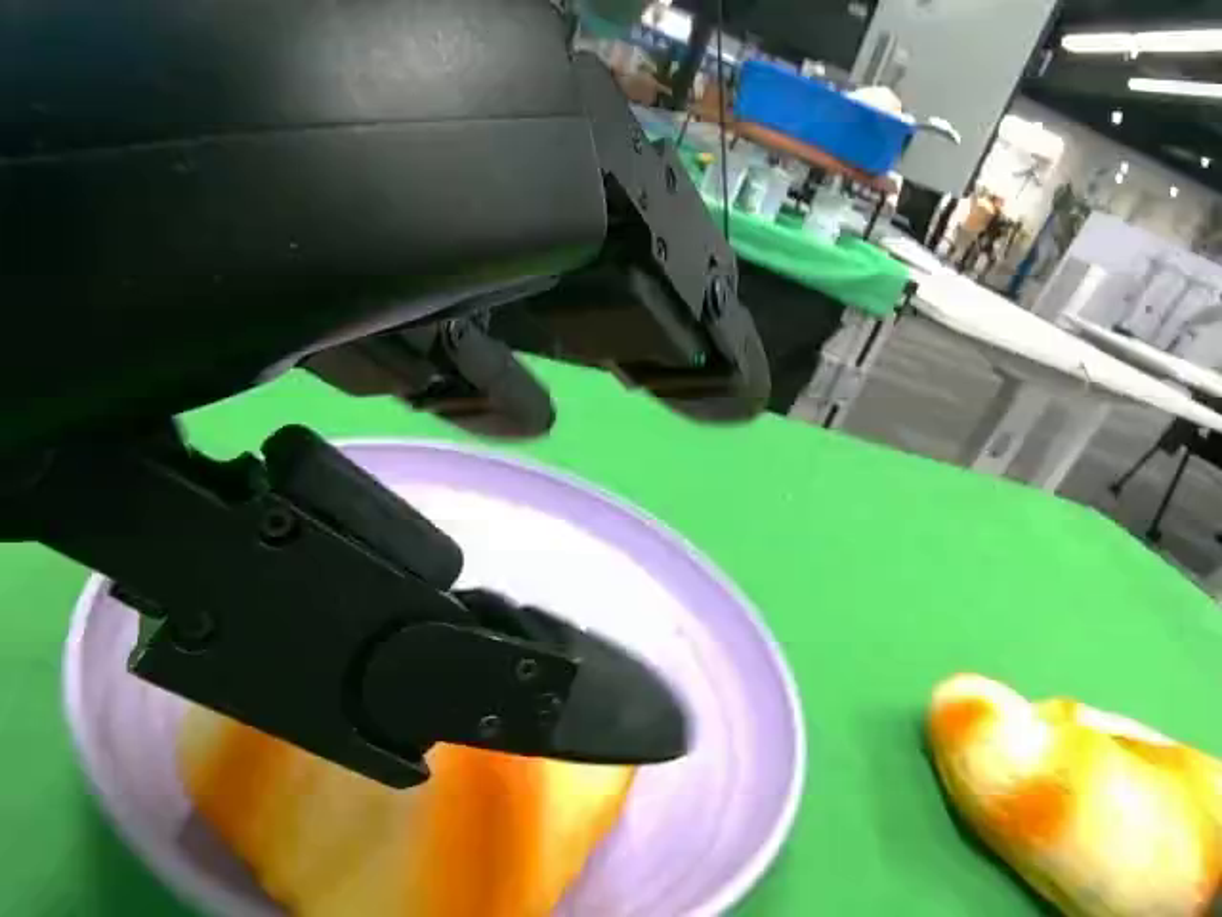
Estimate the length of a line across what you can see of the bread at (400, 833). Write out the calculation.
Actual span ≈ 8.4 cm
Endpoints: (195, 805), (587, 859)
Apparent span = √((587 - 195)² + (859 - 805)²) = 396 px
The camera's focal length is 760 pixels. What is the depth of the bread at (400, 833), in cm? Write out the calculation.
Depth = focal length · actual span / apparent span = 760 · 8.4 / 396 = 16.1 cm
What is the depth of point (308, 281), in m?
0.063
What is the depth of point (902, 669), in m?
0.314
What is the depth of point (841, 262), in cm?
93.8
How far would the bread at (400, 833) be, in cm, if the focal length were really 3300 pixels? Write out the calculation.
Depth = focal length · actual span / apparent span = 3300 · 8.4 / 396 = 70.0 cm
